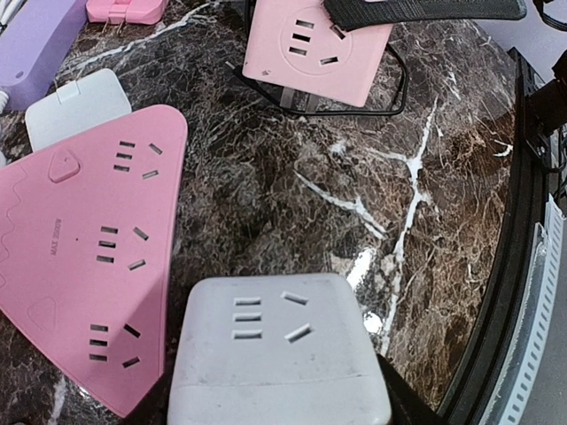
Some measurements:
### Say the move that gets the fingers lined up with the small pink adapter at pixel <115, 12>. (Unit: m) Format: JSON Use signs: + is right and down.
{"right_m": -0.126, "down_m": -0.157}

